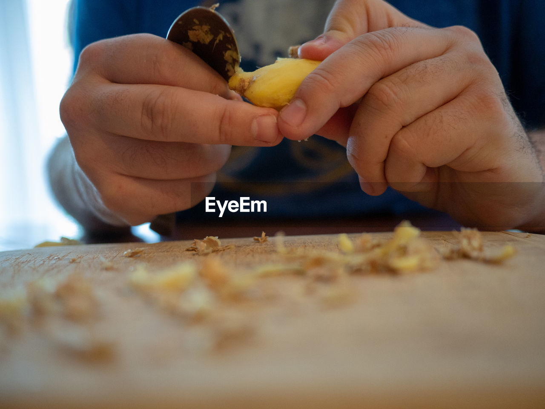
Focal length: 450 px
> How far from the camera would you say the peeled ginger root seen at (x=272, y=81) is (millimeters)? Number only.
170
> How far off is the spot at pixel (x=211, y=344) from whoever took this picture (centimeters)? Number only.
10.0
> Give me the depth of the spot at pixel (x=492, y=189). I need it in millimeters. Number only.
212
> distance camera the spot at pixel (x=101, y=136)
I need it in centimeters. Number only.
19.9
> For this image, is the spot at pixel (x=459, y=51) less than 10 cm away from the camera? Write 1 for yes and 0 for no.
0
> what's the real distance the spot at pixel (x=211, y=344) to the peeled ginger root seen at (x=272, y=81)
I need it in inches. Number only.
4.1
